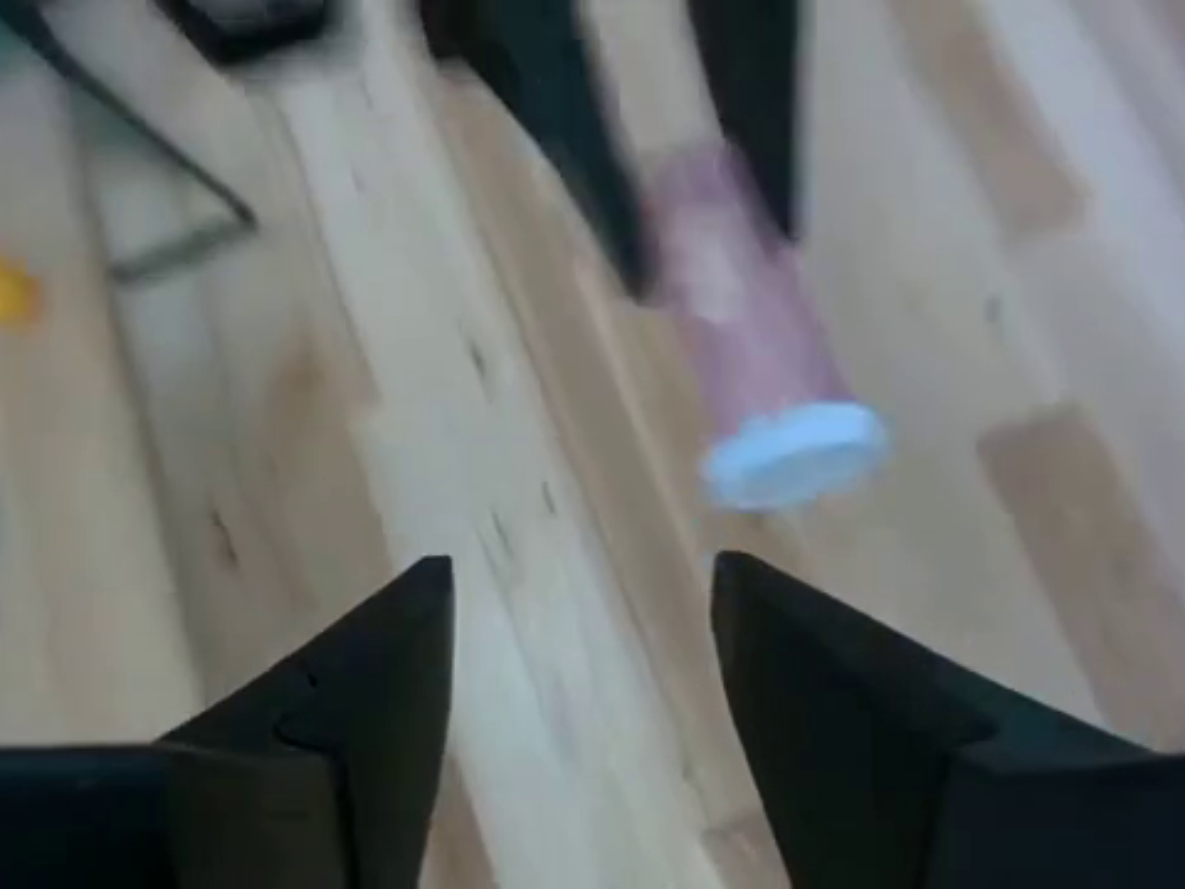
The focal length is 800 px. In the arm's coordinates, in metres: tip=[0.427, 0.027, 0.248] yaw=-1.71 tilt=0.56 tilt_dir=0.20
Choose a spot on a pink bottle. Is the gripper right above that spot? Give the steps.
Pink bottle: at (801, 440)
Going straight down, the gripper lands at: (655, 592)
Error right in the image ~ 0.030 m
Error up in the image ~ 0.020 m
Image right, in the arm's axes = (cos(yaw), sin(yaw)) = (cos(-1.71), sin(-1.71)) = (-0.139, -0.990)
Image up, in the arm's axes = (-sin(yaw), cos(yaw)) = (0.990, -0.139)
Move = error right * image right + error up * image up = 0.030 * (-0.139, -0.990) + 0.020 * (0.990, -0.139) = (0.016, -0.032) m
Goal = tip + move = (0.427, 0.027) + (0.016, -0.032) = (0.443, -0.005) m
Length of the move = sqrt(0.016**2 + (-0.032)**2) = 0.036 m
Lined up (within 0.02 m)? 0.036 >= 0.02, so no
